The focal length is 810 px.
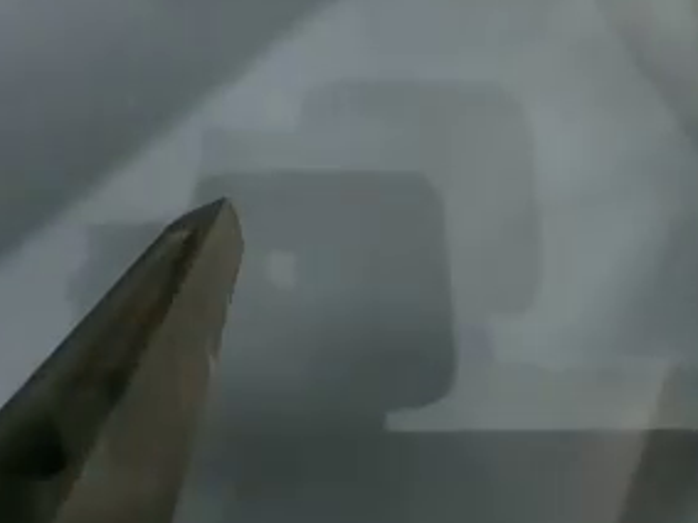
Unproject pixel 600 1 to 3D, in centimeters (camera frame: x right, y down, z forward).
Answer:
(5.7, -5.9, 17.6)

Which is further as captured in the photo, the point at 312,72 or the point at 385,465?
the point at 312,72

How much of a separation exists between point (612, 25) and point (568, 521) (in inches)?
4.19

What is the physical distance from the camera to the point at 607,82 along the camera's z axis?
0.554 feet

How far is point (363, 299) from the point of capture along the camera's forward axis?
0.523 feet

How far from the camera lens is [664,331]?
0.147m

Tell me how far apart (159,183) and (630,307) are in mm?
98

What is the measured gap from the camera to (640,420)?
0.142m

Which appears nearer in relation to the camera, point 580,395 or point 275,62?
point 580,395

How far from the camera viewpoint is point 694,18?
171 mm

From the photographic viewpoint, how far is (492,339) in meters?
0.152

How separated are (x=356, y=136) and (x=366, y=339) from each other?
0.044 metres

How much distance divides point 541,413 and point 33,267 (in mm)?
103

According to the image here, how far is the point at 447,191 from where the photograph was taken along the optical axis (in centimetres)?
16.5

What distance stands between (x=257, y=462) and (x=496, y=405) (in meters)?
0.044

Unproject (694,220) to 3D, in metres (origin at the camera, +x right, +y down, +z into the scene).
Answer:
(0.070, -0.008, 0.155)

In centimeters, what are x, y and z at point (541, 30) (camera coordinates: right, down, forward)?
(4.3, -5.1, 17.6)

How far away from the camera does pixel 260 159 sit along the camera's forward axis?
174mm

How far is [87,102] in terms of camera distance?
18.5 centimetres

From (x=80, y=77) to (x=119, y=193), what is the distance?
0.099 ft
